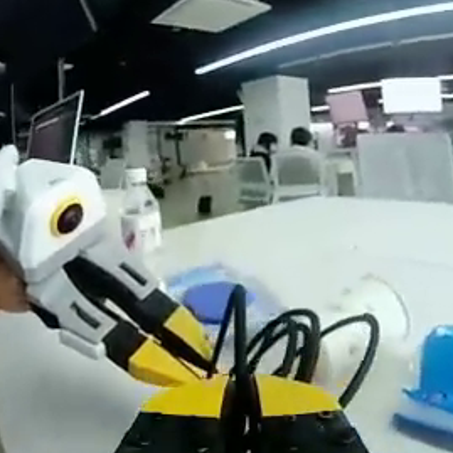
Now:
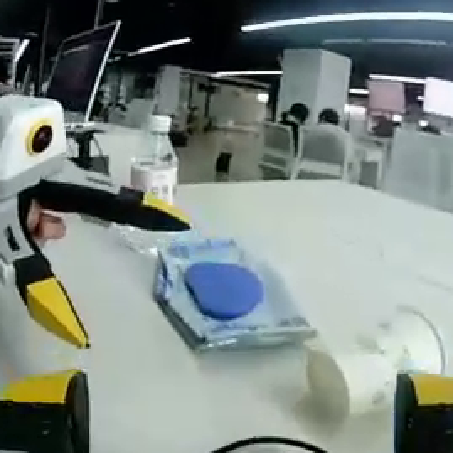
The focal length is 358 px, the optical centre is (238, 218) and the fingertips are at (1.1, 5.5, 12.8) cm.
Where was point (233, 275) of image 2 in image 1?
[222, 290]
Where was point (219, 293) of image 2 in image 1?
[213, 305]
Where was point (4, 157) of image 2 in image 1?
[27, 242]
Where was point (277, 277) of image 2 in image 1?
[263, 283]
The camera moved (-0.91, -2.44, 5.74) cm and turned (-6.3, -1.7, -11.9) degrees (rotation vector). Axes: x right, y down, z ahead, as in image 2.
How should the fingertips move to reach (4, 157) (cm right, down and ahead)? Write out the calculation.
In image 1: (27, 242)
Lens distortion: too large to triangulate
Depth ≈ 20.0 cm
Right of the camera ≈ -15.7 cm
Down from the camera ≈ -4.1 cm
Offset = (right, down, depth) - fingertips = (-15.7, -4.1, 20.0) - (1.1, 5.5, 12.8) = (-16.8, -9.6, 7.2) cm
Would the fingertips close on that exact spot? no
